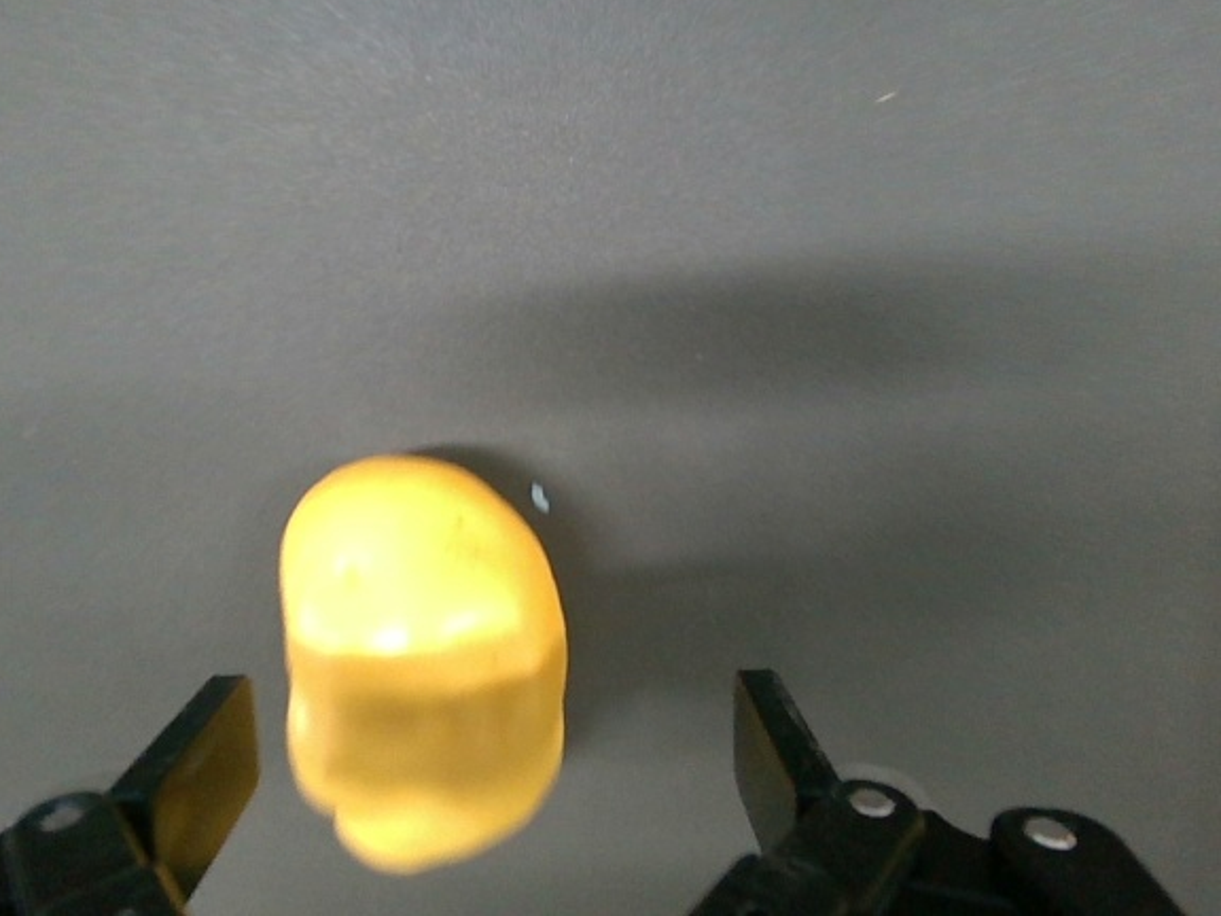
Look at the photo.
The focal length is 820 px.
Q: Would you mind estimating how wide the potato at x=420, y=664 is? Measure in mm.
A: About 60 mm
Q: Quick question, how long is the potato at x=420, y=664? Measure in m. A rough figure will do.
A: About 0.09 m
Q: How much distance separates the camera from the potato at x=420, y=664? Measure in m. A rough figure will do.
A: About 0.16 m
